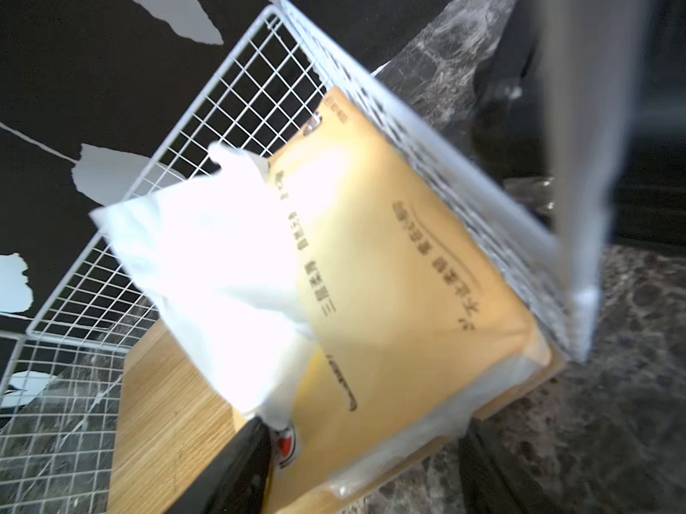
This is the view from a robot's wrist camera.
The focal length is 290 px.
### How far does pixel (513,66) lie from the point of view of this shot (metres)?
About 0.077 metres

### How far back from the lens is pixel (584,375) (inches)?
About 3.6 inches

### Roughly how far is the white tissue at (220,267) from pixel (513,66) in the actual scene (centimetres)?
About 10.6 centimetres

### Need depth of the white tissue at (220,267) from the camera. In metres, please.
About 0.103 metres

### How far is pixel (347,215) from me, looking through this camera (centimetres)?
About 8.8 centimetres

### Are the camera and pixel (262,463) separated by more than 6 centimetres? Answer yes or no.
Yes

